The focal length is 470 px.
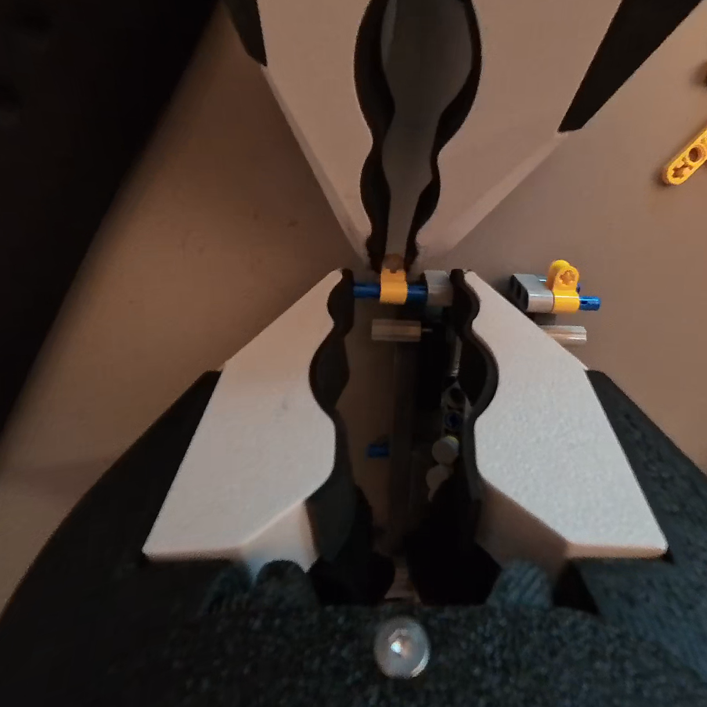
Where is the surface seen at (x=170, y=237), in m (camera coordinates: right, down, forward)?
(-0.060, -0.040, 0.165)

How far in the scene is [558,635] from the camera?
0.05 m

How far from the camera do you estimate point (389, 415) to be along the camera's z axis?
0.589 feet

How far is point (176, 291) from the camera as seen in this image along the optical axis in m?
0.17

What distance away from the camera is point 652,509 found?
64 millimetres

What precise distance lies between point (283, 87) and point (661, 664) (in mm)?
109

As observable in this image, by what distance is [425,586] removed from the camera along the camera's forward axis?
6.90 inches

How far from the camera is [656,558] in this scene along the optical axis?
0.06m

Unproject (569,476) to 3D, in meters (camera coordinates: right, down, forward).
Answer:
(0.034, 0.019, 0.070)

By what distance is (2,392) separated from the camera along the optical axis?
17.5cm

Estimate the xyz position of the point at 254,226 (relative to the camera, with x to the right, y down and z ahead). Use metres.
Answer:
(-0.032, -0.044, 0.162)

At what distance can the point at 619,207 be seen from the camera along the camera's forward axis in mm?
151

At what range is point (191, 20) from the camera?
0.456 feet

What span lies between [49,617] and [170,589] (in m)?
0.01
